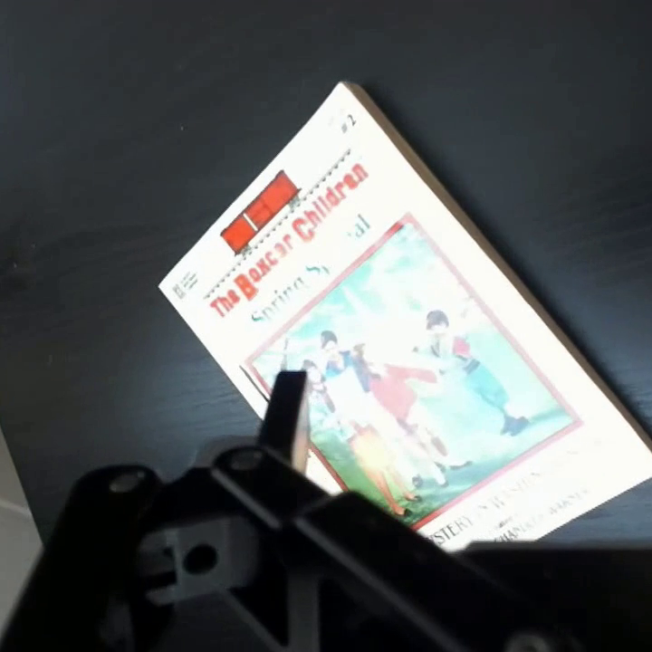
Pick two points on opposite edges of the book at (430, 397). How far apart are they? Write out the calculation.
Actual size ≈ 19.3 cm
Edge pixels: (253, 182), (544, 535)
Apparent size = √((544 - 253)² + (535 - 182)²) = 457 px
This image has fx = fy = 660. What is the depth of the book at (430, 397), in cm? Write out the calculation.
Depth = focal length × actual size / apparent size = 660 × 19.3 / 457 = 27.9 cm
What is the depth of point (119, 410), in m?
0.356
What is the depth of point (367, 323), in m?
0.283
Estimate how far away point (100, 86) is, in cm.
32.0
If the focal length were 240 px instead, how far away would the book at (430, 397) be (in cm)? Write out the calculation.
Depth = focal length × actual size / apparent size = 240 × 19.3 / 457 = 10.1 cm
